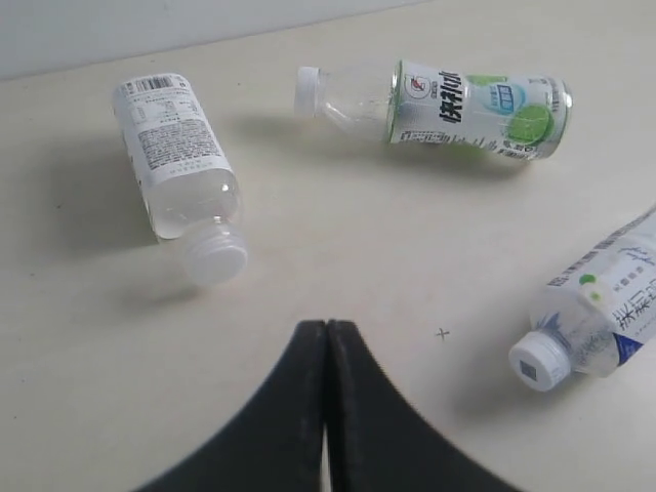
**Question:** Which has the larger distance to the camera, the spot at (x=534, y=449) or the spot at (x=191, y=146)?
**Answer:** the spot at (x=191, y=146)

**Question:** At what distance from the camera does the spot at (x=93, y=151) appear?
**Answer:** 16.5 inches

**Question:** Which is further off, the spot at (x=256, y=328) or the spot at (x=343, y=208)?
**Answer:** the spot at (x=343, y=208)

